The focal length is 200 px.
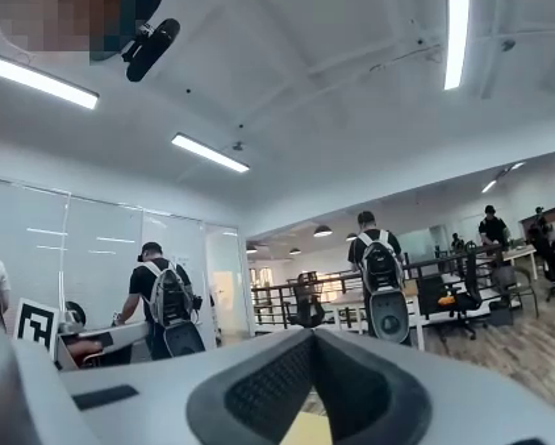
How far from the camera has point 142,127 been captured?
2766 millimetres

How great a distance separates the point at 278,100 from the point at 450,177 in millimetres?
2845

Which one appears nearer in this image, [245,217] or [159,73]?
[159,73]

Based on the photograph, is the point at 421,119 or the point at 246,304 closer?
the point at 421,119

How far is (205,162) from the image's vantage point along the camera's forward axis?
383.2 centimetres

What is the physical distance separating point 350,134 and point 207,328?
4.26 meters

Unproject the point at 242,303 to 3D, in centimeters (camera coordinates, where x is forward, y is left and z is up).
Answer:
(387.1, 73.7, -162.2)

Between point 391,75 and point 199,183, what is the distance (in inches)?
145.99

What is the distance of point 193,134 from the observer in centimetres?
318.6

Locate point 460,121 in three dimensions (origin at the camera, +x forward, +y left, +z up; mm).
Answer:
(2142, -2804, 1671)

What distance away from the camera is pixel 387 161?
283.3 cm

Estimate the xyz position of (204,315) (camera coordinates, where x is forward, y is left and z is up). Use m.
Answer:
(3.213, 1.298, -1.571)

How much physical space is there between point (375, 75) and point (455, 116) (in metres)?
1.49

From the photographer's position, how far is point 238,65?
220.2 centimetres

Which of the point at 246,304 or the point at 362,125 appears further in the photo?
the point at 246,304

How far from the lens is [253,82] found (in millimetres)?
2476

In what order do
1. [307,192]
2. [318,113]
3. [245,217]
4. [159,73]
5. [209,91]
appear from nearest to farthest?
[159,73] → [209,91] → [318,113] → [307,192] → [245,217]

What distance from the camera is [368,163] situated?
3021mm

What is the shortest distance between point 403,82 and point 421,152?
1123 mm

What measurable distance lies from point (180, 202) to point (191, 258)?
3.250 ft

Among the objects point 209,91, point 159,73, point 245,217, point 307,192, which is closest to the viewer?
point 159,73

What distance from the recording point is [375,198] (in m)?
2.88

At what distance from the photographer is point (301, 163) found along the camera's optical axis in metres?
3.82
